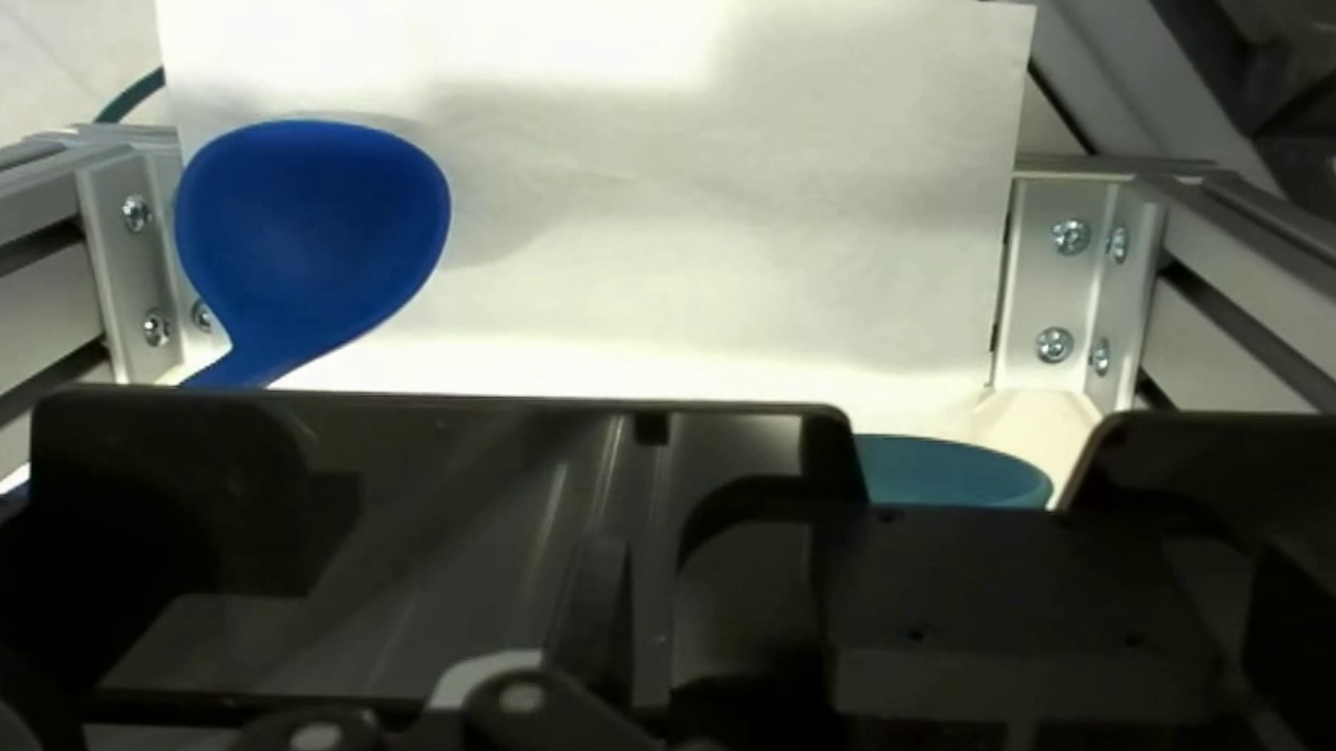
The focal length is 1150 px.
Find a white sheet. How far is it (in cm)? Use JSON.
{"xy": [719, 156], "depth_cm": 39.5}
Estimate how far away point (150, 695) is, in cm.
21.5
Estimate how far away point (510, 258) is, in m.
0.412
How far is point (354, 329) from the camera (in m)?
0.358
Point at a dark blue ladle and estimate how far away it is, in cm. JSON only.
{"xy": [315, 199], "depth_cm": 38.0}
